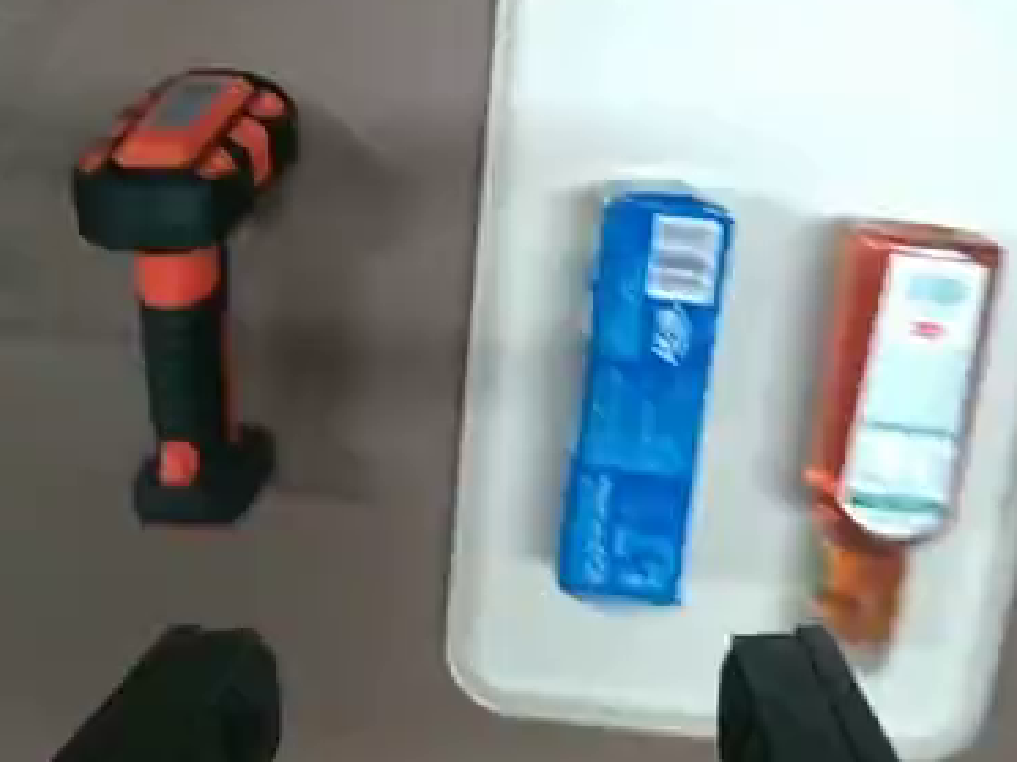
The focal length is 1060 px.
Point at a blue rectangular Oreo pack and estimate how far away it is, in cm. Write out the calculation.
Location: (643, 397)
Edge pixels: (612, 601), (671, 193)
Size in the image = √((671 - 612)² + (601 - 193)²) = 412 px
Actual size ≈ 17.8 cm
Distance = focal length × actual size / size in the image = 1060 × 17.8 / 412 = 45.8 cm
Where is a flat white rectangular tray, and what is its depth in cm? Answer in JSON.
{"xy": [780, 25], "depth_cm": 45.7}
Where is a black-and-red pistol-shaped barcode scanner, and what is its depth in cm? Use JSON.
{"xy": [192, 285], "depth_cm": 42.2}
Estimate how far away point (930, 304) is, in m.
0.419
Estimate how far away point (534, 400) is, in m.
0.501
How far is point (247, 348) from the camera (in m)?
0.505
